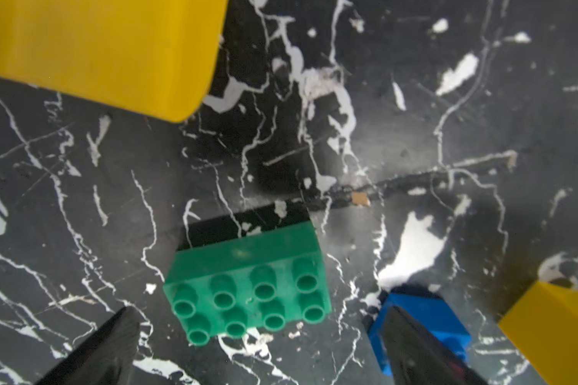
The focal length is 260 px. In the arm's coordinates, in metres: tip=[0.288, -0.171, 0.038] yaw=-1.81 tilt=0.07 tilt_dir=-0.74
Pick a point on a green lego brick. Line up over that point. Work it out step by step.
Green lego brick: pixel (248, 282)
Spot straight below the gripper: (261, 308)
Gap right in the image ≈ -0.005 m
Gap up in the image ≈ 0.010 m
Image right, in the arm's axes = (cos(yaw), sin(yaw)) = (cos(-1.81), sin(-1.81)) = (-0.237, -0.972)
Image up, in the arm's axes = (-sin(yaw), cos(yaw)) = (0.972, -0.237)
Move = gap right × image right + gap up × image up = -0.005 × (-0.237, -0.972) + 0.010 × (0.972, -0.237) = (0.011, 0.002) m
New position = tip + move = (0.288, -0.171) + (0.011, 0.002) = (0.299, -0.169) m
Length of the move = √(0.011² + 0.002²) = 0.011 m
Lined up to begin with (within 0.02 m)? 0.011 < 0.02, so yes
